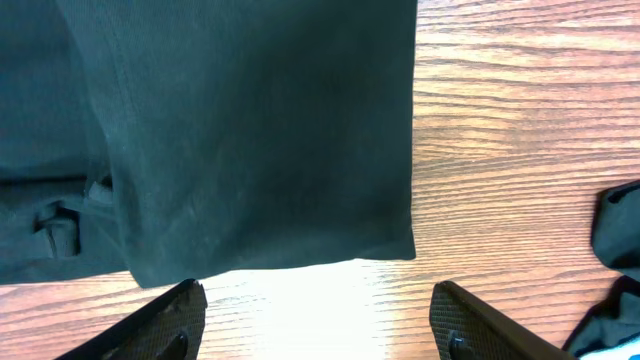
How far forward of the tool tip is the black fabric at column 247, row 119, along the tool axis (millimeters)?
111 mm
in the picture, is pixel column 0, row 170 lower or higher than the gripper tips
higher
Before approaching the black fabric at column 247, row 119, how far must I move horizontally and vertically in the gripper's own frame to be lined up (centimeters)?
4.0 cm left, 2.5 cm up
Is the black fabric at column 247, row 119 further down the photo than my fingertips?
no
